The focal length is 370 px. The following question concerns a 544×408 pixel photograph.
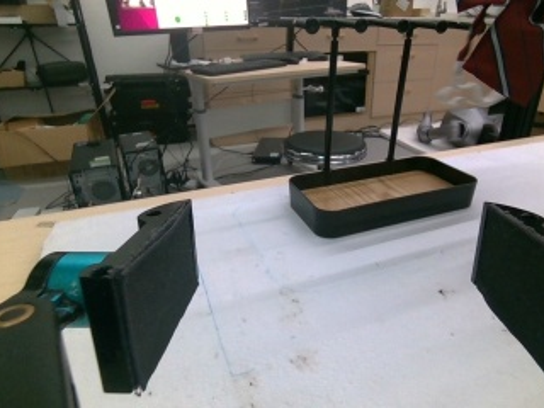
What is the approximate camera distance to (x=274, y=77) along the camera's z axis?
1.496 metres

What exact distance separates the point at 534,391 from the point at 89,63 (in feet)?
9.389

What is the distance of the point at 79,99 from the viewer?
2.849 m

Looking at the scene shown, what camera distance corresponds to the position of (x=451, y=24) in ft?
1.184

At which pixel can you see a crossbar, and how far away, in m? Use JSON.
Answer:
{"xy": [347, 24], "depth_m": 0.349}

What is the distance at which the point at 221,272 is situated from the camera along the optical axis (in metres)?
0.321

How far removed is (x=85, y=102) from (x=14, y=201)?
1108 millimetres

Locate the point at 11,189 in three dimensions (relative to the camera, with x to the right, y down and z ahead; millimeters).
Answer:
(-1472, -82, 2194)

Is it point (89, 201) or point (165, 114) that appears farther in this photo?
point (165, 114)

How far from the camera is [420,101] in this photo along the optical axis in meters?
2.957

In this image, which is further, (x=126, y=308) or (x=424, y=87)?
(x=424, y=87)

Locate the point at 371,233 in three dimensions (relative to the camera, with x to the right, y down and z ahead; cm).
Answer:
(10.1, 3.0, 36.6)

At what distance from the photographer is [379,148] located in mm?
2495

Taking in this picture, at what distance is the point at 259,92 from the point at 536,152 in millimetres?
2050

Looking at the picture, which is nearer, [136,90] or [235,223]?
[235,223]

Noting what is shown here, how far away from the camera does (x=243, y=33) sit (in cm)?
245.0

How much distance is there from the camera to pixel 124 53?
9.122 ft

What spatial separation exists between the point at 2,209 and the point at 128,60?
141.8cm
